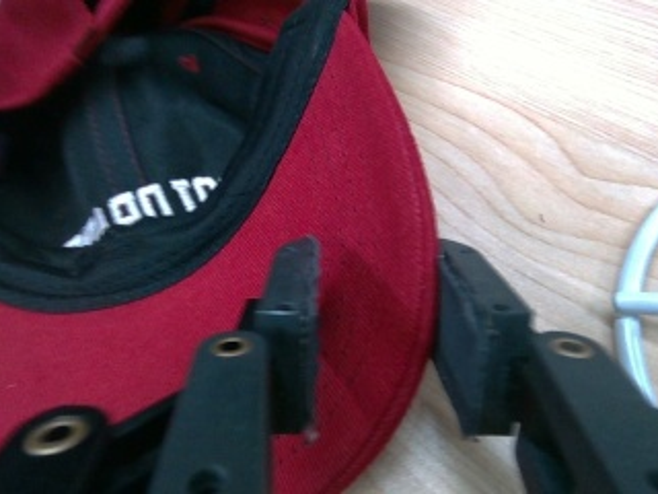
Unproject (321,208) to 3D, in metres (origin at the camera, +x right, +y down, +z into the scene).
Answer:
(-0.002, -0.010, 0.114)

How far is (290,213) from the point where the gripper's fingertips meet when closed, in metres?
0.03

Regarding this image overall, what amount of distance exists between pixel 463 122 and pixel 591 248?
62mm

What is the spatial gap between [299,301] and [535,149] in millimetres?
111

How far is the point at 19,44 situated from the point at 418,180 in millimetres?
196

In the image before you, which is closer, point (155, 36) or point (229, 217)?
point (229, 217)

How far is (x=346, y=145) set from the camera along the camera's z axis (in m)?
0.11

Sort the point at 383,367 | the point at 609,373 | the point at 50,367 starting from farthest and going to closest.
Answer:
1. the point at 50,367
2. the point at 383,367
3. the point at 609,373

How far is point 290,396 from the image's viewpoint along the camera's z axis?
0.248 feet

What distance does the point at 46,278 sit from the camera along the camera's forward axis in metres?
0.14

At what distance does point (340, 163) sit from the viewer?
11.3cm

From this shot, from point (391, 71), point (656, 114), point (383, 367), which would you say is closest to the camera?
point (383, 367)

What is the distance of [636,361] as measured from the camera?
0.10 metres

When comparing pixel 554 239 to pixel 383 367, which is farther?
pixel 554 239

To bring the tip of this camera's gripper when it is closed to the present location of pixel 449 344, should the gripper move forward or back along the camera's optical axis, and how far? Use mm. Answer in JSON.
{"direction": "back", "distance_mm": 29}

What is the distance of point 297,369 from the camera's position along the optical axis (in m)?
0.07

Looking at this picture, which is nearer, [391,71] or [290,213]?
[290,213]

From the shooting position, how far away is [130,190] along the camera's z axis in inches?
6.50

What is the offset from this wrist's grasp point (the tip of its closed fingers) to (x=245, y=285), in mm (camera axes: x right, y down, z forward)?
(-33, 4, 9)

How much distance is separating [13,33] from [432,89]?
0.18 metres

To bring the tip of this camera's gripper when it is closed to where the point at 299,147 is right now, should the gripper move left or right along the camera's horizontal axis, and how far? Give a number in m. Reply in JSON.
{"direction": "left", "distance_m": 0.019}

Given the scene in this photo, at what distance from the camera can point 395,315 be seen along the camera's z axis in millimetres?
89

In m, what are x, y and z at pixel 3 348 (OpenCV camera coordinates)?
(-0.093, 0.029, 0.128)

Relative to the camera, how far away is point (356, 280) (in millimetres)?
97

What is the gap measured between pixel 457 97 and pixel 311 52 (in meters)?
0.07

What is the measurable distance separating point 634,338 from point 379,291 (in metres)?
0.07

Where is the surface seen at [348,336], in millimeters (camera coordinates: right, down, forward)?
(4, 19, 94)
